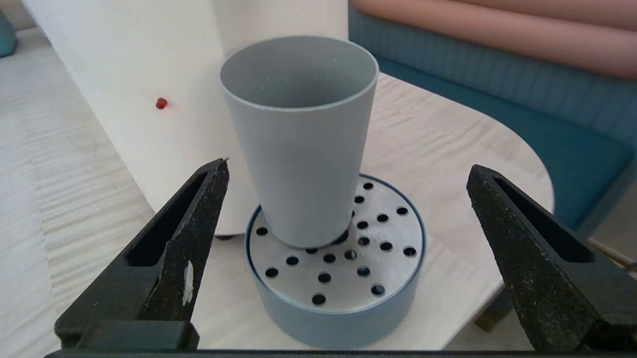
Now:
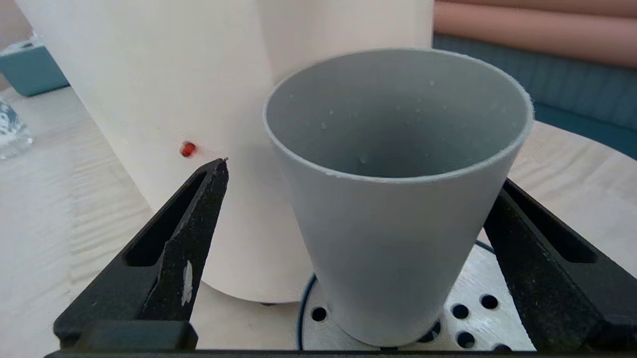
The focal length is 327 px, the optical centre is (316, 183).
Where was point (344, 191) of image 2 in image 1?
[263, 114]
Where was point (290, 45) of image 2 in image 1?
[236, 29]
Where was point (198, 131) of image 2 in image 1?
[168, 89]
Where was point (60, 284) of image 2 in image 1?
[33, 235]
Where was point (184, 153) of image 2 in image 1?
[159, 106]
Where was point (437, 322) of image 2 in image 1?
[345, 231]
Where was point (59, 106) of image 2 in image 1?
out of view
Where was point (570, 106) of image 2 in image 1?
[495, 92]
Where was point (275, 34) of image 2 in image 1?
[224, 20]
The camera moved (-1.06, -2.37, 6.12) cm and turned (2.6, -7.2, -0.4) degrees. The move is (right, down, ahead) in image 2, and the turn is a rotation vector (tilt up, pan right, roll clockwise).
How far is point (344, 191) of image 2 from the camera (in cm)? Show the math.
In image 1: (263, 114)
Lens distortion: small
Corrected for the turn = (263, 114) rotated by (-2.6, 7.2, 0.4) degrees = (305, 130)
Shift in y = 130 − 191 = -61 px
Pixels from centre = 130 − 183 = -53 px
Depth = (focal length × move down − pixels from centre × move ahead) ÷ shift = (327 × (-2.37) − (-53) × 6.12) ÷ (-61) = (-774.99 − (-324.36)) ÷ (-61) = -450.63 ÷ (-61) = 7.4 cm
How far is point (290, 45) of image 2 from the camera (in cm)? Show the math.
In image 1: (236, 29)
Lens distortion: small
Corrected for the turn = (236, 29) rotated by (-2.6, 7.2, 0.4) degrees = (281, 49)
Shift in x = 281 − 290 = -9 px, too small to triangulate
Depth by eye ≈ 12.5 cm
